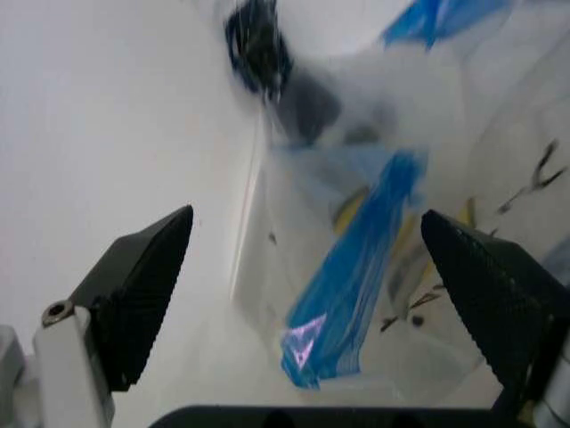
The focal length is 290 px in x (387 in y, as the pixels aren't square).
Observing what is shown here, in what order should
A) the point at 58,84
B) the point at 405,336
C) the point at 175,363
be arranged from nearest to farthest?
the point at 58,84, the point at 175,363, the point at 405,336

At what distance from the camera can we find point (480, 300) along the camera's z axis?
3.53 inches

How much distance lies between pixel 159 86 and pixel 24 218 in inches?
5.62

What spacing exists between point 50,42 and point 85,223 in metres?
0.116

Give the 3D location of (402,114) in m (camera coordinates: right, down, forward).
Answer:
(0.136, -0.087, 0.329)

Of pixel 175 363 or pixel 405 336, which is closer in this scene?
pixel 175 363

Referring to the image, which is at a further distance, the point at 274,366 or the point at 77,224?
the point at 274,366

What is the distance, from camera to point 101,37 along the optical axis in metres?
0.250

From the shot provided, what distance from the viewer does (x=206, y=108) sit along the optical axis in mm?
284

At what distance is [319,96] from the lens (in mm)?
304

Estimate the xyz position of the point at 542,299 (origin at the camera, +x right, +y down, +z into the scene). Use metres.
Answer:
(0.065, 0.015, 0.072)

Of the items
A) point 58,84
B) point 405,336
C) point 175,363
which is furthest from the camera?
point 405,336

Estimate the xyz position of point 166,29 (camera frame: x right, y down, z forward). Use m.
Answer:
(-0.107, -0.129, 0.265)

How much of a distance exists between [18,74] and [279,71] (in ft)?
0.709

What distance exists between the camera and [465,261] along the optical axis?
9.5 cm

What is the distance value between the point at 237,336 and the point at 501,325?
10.89 inches

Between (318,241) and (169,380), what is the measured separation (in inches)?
7.65

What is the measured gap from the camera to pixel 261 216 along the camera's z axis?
304mm

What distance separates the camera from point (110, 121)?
259 millimetres

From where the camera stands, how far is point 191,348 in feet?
1.011

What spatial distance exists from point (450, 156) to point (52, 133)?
0.422 m

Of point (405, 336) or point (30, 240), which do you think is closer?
point (30, 240)

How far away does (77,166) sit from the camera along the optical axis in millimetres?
255
